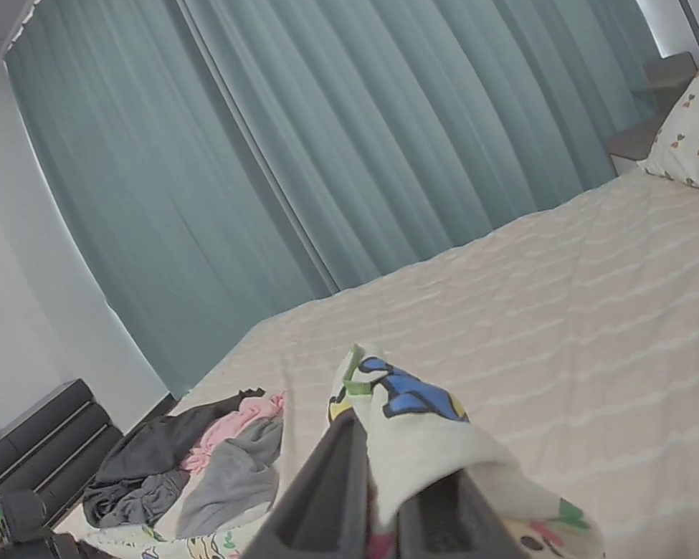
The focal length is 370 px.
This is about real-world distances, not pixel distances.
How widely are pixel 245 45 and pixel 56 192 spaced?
5.953 ft

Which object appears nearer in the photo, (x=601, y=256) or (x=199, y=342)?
(x=601, y=256)

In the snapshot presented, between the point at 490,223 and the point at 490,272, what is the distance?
0.625m

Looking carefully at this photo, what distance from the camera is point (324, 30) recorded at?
1289mm

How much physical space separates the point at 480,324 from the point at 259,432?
19.60 inches

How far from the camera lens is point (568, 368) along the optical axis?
1.608 feet

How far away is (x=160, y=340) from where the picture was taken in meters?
2.397

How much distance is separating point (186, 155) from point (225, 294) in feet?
2.591

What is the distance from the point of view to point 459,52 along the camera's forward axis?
1.196m

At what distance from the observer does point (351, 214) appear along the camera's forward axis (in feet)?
5.281

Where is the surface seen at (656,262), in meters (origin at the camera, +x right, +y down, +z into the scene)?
(0.544, -0.010, 0.538)

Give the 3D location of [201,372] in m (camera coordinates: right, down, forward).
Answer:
(-0.989, 0.641, 2.428)

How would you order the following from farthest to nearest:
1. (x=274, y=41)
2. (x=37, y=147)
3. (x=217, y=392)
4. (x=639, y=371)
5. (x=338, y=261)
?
(x=37, y=147) → (x=338, y=261) → (x=274, y=41) → (x=217, y=392) → (x=639, y=371)

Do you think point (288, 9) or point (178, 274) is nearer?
point (288, 9)

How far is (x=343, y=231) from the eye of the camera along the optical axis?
1651 mm

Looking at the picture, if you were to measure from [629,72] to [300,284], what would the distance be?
1.729 meters

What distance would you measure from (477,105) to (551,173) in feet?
1.310

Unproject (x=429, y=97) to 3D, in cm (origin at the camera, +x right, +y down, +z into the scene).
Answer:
(31.2, -70.3, 130.6)

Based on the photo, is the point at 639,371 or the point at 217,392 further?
the point at 217,392

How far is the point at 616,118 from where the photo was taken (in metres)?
1.159

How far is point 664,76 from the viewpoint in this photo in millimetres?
903

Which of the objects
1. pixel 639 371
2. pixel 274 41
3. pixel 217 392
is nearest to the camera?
pixel 639 371

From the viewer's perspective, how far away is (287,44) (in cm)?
135.3
